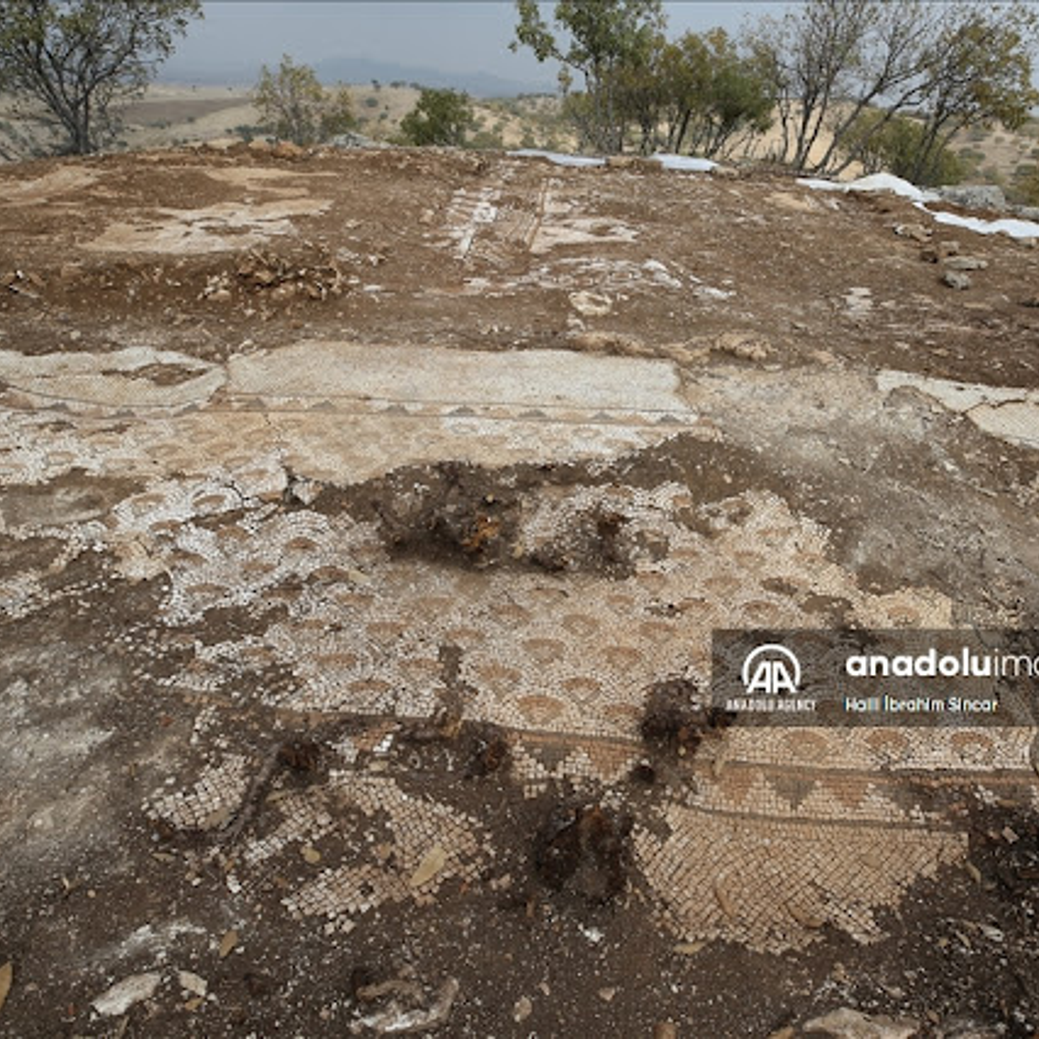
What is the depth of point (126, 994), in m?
2.240
